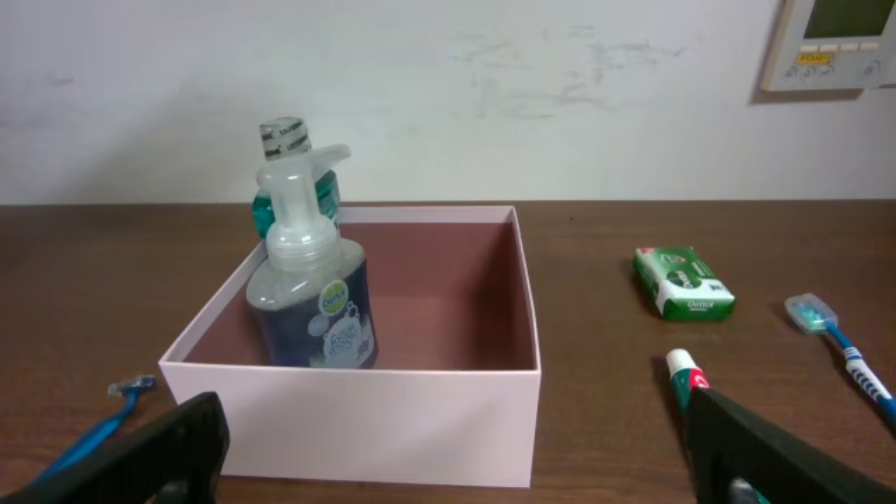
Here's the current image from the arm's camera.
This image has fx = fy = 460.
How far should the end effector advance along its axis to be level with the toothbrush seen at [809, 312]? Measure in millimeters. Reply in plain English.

In the pointing direction, the distance still to close between the jaws and the toothbrush seen at [809, 312] is 246 mm.

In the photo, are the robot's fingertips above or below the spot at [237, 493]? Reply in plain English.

In the photo, the robot's fingertips are above the spot at [237, 493].

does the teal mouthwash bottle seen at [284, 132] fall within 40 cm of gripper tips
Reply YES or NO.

YES

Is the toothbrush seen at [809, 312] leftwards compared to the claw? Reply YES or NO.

NO

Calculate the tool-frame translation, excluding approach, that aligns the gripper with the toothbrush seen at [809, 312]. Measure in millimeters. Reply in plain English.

Aligning the claw with the toothbrush seen at [809, 312] in gripper coordinates takes 299 mm to the right and 129 mm down.

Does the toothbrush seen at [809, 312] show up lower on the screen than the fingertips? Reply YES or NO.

NO.

